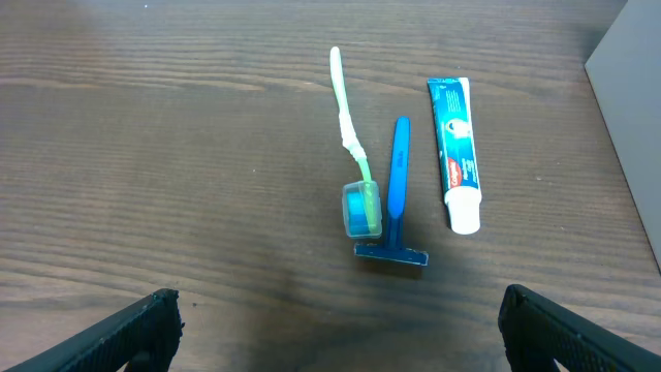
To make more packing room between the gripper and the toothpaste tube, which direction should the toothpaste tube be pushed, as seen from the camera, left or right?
Right
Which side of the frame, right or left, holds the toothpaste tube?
Right
